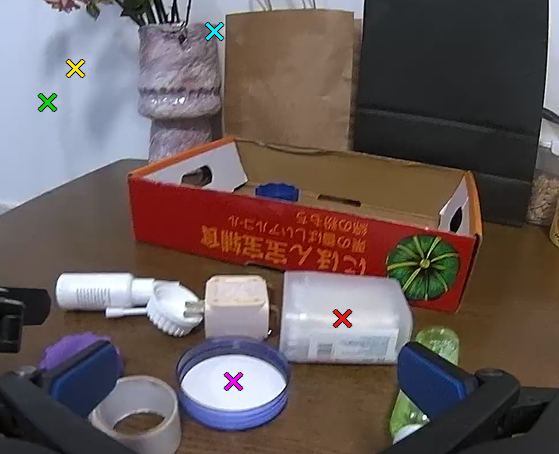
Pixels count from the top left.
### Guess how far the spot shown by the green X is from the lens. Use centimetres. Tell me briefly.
It's 82.8 centimetres away.

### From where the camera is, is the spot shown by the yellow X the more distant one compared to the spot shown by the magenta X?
Yes

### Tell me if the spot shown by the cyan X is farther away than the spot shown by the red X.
Yes

